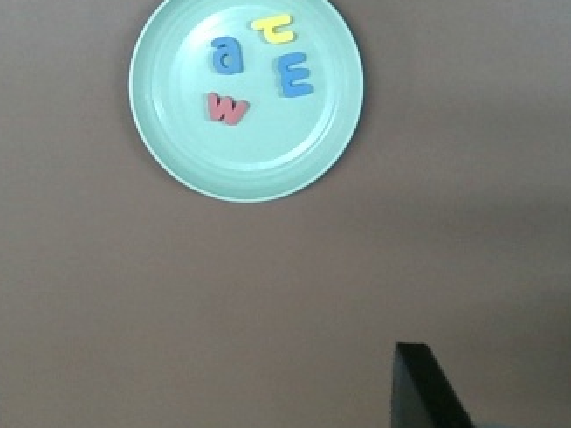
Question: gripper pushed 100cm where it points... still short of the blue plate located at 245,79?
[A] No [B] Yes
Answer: [A]

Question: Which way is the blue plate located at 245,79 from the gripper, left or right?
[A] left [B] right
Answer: [B]

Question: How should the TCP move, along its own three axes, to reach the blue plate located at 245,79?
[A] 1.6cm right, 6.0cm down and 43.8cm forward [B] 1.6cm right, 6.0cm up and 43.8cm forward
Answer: [B]

